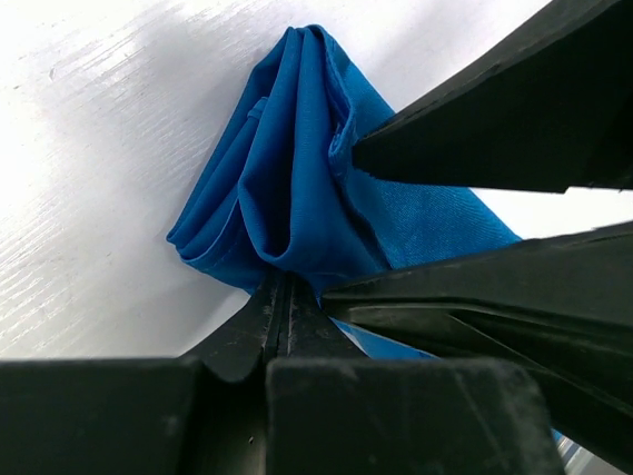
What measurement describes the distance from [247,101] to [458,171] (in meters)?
0.076

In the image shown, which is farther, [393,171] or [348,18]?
[348,18]

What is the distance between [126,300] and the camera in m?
0.147

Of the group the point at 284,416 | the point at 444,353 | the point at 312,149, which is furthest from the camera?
the point at 312,149

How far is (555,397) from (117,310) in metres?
0.130

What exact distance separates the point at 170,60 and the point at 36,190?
0.191 ft

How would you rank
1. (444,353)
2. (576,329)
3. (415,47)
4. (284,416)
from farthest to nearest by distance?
(415,47), (444,353), (576,329), (284,416)

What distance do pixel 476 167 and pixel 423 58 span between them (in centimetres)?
9.2

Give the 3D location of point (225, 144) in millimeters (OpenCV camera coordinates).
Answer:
(-32, -32, 149)

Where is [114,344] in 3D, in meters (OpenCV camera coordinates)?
(-0.070, 0.037, 0.148)

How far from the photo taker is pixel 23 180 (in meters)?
0.125

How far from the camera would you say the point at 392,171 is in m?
0.129

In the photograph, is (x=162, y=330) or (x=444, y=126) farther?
(x=162, y=330)

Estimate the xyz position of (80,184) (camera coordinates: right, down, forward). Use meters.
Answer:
(-0.074, -0.017, 0.133)

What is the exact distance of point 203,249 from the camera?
143mm

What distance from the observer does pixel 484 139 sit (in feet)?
0.366

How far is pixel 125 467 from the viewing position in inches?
1.12

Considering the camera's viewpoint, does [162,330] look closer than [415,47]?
Yes

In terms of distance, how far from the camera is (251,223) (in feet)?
0.397

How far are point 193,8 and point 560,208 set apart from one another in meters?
0.230

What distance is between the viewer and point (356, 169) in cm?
13.5

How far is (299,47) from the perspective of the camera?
5.52 inches

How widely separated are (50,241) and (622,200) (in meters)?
0.336
